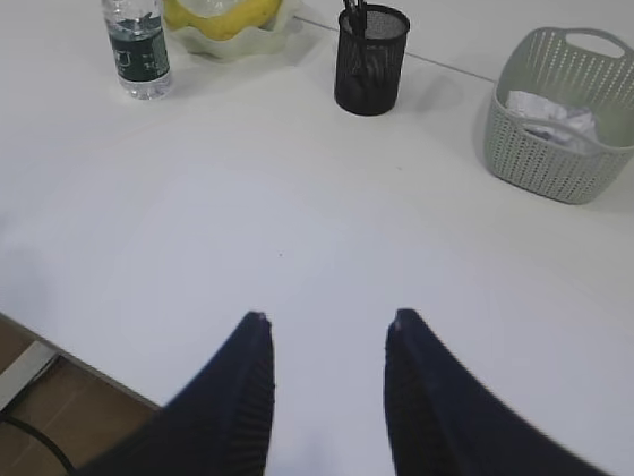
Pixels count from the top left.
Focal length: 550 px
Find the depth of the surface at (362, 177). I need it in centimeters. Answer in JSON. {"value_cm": 60.4}
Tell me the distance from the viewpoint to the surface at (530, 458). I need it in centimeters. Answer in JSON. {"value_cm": 6.8}
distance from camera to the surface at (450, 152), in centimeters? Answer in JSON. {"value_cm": 63.8}
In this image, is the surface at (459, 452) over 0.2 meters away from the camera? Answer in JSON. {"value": false}
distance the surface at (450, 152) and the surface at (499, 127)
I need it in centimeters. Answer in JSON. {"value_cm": 8.6}
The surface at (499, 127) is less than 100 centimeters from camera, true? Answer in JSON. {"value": true}
